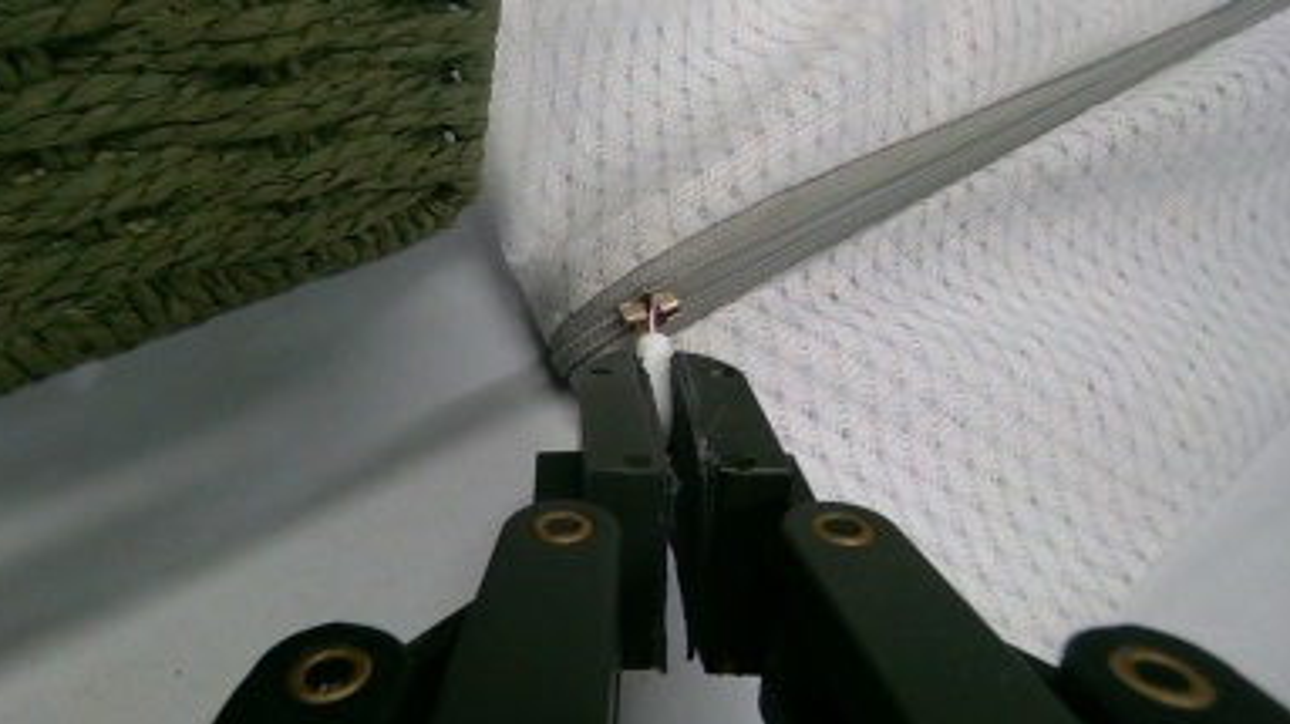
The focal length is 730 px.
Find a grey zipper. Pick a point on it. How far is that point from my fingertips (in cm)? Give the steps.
Where the fingertips would meet: pixel (648, 417), depth ≈ 11.2 cm
Grey zipper: pixel (803, 220), depth ≈ 12.2 cm
Forward = object depth − fingertip depth = 12.2 − 11.2 = 1.0 cm
Right of the fingertips ≈ 2.7 cm
Down from the fingertips ≈ -3.3 cm
Distance = √(forward² + right² + down²) = √(1.0² + 2.7² + (-3.3)²) = 4.4 cm
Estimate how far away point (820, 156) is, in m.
0.130
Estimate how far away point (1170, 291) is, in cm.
16.6
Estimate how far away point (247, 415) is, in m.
0.108
